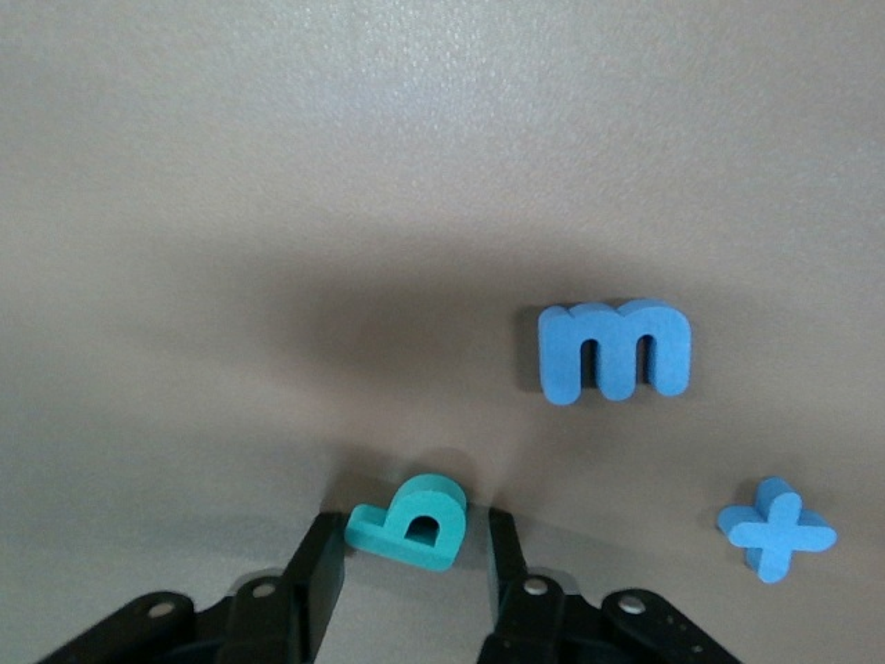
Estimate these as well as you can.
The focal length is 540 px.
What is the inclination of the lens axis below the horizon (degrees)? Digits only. 73
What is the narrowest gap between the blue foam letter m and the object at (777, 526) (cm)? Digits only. 4
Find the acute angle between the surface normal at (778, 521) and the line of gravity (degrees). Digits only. 3
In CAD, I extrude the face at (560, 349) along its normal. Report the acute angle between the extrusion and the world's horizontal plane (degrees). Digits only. 89
